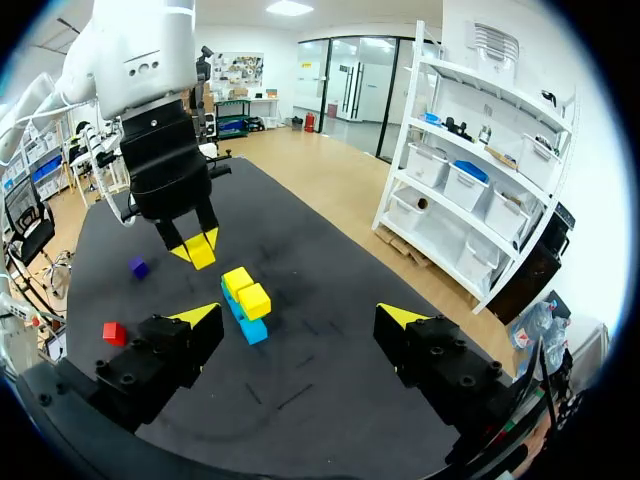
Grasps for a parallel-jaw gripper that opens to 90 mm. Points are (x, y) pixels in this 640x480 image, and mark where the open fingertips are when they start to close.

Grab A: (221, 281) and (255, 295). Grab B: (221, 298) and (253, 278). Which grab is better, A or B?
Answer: B

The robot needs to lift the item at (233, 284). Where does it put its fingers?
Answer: [[226, 316], [267, 285]]

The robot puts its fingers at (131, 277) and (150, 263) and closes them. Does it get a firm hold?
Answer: Yes

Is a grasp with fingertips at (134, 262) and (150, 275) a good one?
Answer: Yes

